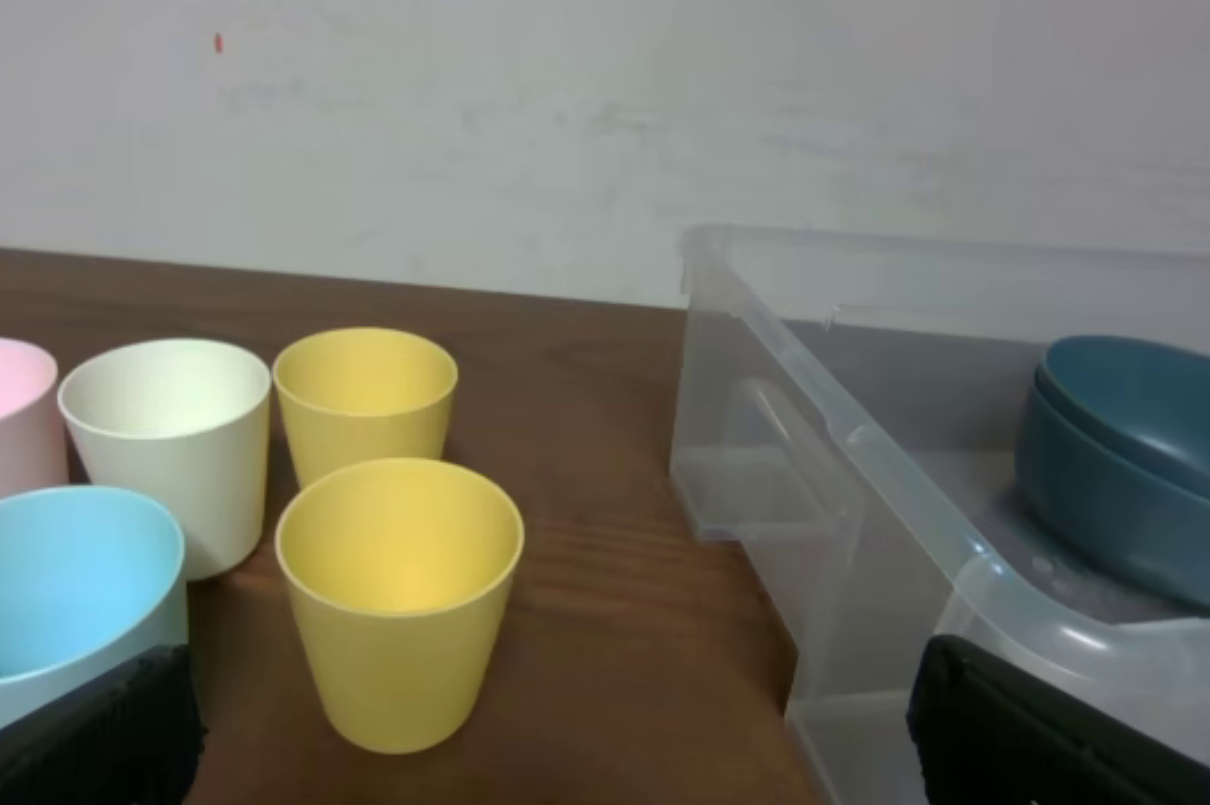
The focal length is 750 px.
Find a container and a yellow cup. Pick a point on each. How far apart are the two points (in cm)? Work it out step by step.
Container: pixel (866, 341), depth ≈ 40.9 cm
Yellow cup: pixel (401, 537), depth ≈ 27.3 cm
Offset in the image plane ≈ 24.4 cm
Depth offset = 40.9 - 27.3 = 13.6 cm
Straight-line distance = √(offset in the image plane² + depth offset²) = √(24.4² + 13.6²) = 27.9 cm
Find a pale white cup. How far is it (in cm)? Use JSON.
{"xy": [164, 401], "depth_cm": 32.5}
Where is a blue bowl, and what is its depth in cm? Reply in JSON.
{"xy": [1183, 543], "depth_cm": 33.4}
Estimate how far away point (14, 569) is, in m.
0.233
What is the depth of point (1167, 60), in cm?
52.1
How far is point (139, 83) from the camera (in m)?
0.520
